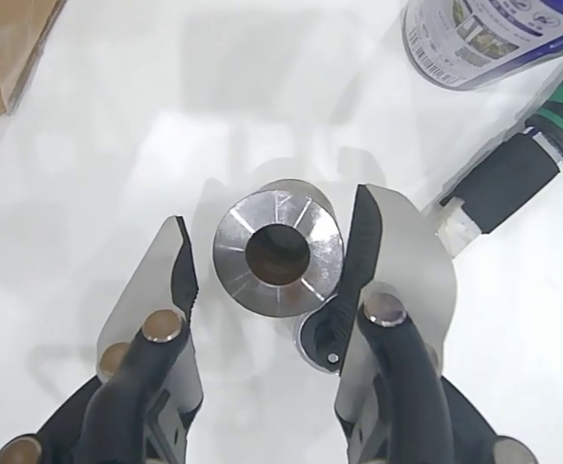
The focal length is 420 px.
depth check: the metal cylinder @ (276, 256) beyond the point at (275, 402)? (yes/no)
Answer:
No.
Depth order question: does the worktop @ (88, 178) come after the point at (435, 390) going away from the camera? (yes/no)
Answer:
Yes.
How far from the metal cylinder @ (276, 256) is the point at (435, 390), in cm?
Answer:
5.8cm.
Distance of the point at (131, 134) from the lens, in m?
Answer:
0.168m.
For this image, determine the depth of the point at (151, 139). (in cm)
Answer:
16.8cm.
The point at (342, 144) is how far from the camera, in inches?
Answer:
6.3in.
